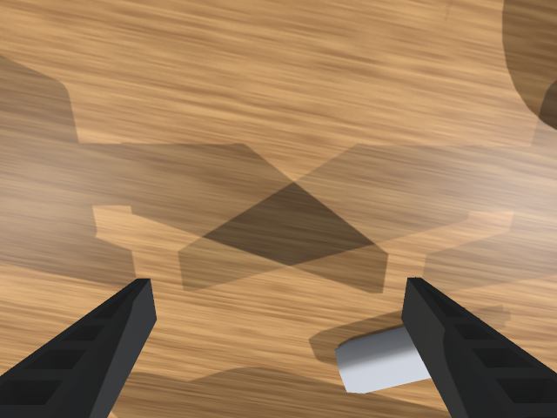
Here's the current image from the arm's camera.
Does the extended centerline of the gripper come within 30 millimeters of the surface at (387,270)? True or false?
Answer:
false
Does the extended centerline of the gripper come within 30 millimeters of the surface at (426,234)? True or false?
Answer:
false
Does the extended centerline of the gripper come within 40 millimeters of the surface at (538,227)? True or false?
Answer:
false
